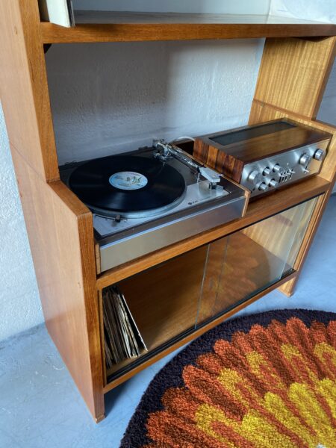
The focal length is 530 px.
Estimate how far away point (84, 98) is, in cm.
152.5
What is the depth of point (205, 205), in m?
1.403
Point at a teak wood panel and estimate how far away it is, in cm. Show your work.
Location: (66, 275)
Edge pixels: (12, 148), (99, 419)
Span in the image = √((99 - 12)² + (419 - 148)²) = 285 px
Physical span ≈ 73.7 cm
Distance = focal length × physical span / span in the image = 530 × 73.7 / 285 = 137.1 cm
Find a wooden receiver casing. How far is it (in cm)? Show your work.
Location: (264, 153)
Edge pixels: (193, 154), (325, 151)
Span in the image = √((325 - 193)² + (154 - 151)²) = 132 px
Physical span ≈ 40.0 cm
Distance = focal length × physical span / span in the image = 530 × 40.0 / 132 = 160.6 cm
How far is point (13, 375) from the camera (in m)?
1.675
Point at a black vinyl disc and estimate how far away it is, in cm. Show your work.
Location: (127, 184)
Edge pixels: (69, 181), (184, 185)
Span in the image = √((184 - 69)² + (185 - 181)²) = 115 px
Physical span ≈ 30.2 cm
Distance = focal length × physical span / span in the image = 530 × 30.2 / 115 = 139.2 cm
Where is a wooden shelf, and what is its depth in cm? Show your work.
Location: (218, 232)
Edge pixels: (97, 284), (325, 181)
Span in the image = √((325 - 97)² + (284 - 181)²) = 250 px
Physical span ≈ 73.0 cm
Distance = focal length × physical span / span in the image = 530 × 73.0 / 250 = 154.8 cm
